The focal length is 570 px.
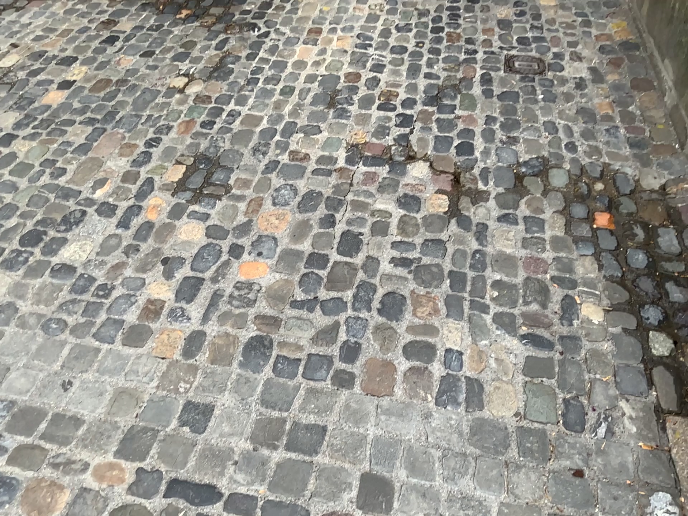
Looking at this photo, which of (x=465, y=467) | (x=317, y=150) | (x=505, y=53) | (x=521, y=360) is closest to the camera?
(x=465, y=467)

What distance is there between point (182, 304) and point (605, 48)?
2.49m

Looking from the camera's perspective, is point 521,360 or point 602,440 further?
point 521,360

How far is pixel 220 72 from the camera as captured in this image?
2902mm

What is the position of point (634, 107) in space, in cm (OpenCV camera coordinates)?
(133, -68, 255)

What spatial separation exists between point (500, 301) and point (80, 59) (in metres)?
2.53

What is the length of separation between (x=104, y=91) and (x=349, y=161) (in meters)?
1.33

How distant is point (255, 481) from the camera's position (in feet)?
4.74

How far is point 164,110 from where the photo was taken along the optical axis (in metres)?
2.67

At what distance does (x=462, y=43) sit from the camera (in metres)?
3.06

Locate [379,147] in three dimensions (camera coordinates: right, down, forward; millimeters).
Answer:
(175, -473, 2436)

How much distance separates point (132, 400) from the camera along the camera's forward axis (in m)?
1.62

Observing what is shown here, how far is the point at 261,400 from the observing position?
5.29 ft

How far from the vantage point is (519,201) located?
7.18 feet

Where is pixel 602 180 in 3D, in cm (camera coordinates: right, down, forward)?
(105, -31, 227)

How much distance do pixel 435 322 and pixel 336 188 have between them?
73cm

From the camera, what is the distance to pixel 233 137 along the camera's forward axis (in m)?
2.51

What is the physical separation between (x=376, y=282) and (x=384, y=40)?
173 centimetres

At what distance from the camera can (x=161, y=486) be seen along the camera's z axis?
1430mm

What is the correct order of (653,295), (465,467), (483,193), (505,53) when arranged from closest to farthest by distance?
(465,467), (653,295), (483,193), (505,53)

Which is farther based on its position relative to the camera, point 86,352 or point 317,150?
point 317,150

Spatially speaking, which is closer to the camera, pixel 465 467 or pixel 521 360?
pixel 465 467

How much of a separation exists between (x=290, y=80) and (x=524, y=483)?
2.13 meters
